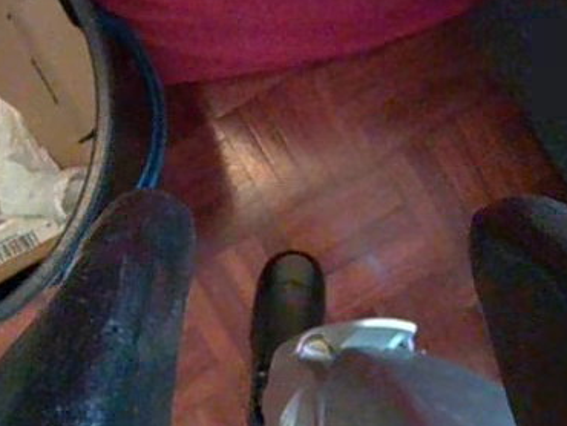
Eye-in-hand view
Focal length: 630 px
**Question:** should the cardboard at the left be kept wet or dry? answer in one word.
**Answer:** dry

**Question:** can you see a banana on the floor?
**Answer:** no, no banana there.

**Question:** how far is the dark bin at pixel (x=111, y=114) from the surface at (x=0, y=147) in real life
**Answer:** Approx. 6.9 inches.

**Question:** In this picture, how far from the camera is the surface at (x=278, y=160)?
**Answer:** Approx. 25.0 inches.

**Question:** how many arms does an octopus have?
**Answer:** an octopus has eight arms.

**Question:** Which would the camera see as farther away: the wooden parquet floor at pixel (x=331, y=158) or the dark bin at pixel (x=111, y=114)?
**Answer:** The wooden parquet floor.

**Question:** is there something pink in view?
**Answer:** yes, there's something bright pink along the top of the photo.

